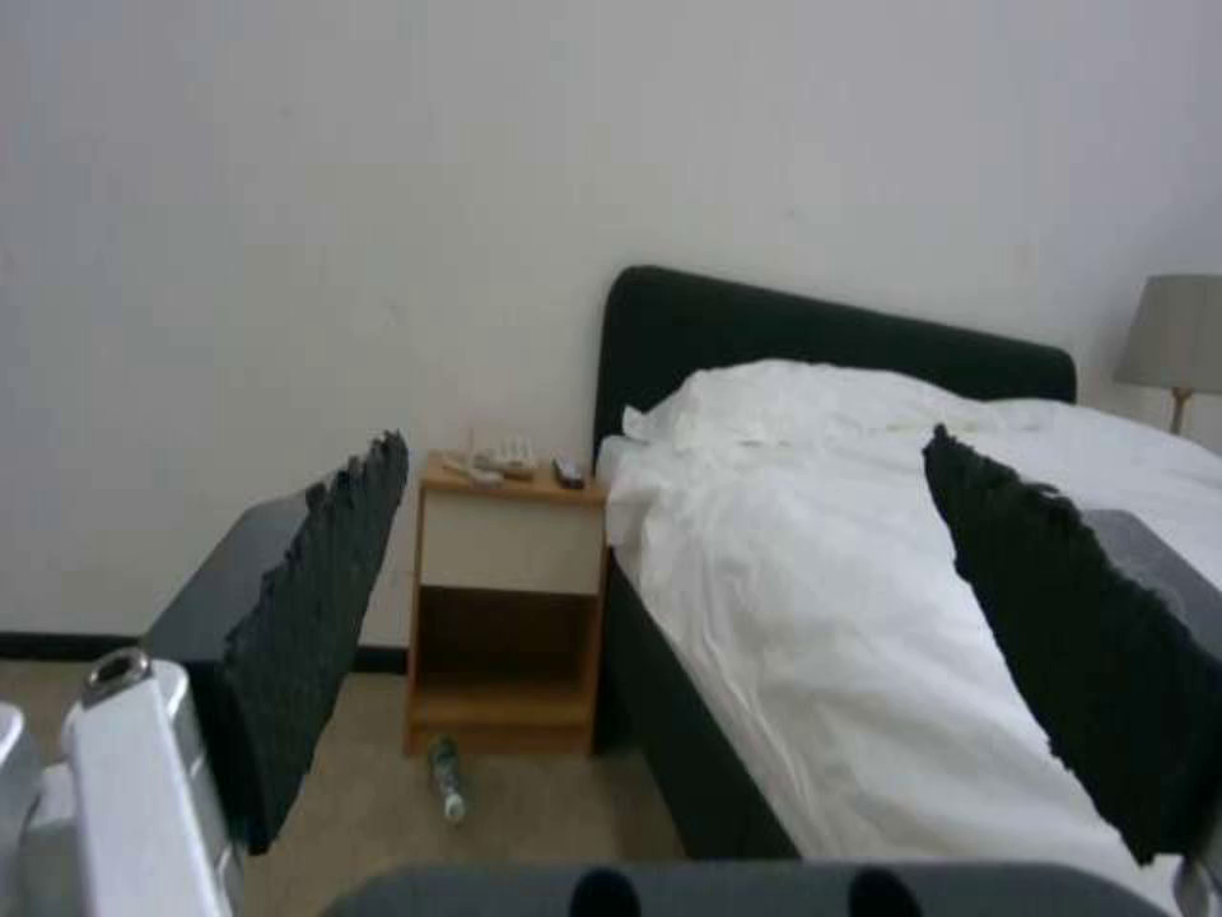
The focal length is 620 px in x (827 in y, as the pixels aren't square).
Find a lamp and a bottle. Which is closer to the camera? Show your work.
Lamp: pixel (1172, 352), depth ≈ 175.7 cm
Bottle: pixel (443, 753), depth ≈ 122.3 cm
Depths: 122.3 < 175.7
Closer to the camera: bottle
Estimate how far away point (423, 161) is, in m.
1.441
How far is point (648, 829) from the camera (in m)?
1.197
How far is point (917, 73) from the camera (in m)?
1.658
